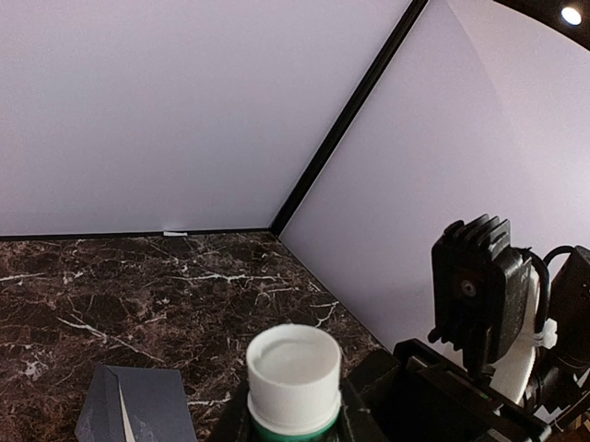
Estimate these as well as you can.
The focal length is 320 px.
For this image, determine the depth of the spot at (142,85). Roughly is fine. 45 centimeters
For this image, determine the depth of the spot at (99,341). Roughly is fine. 37 centimeters
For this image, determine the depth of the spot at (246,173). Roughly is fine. 78 centimeters
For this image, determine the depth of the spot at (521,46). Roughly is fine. 56 centimeters
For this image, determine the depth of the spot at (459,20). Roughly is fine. 65 centimeters
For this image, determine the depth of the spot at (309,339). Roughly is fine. 7 centimeters
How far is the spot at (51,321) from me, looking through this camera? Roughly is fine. 34 centimeters
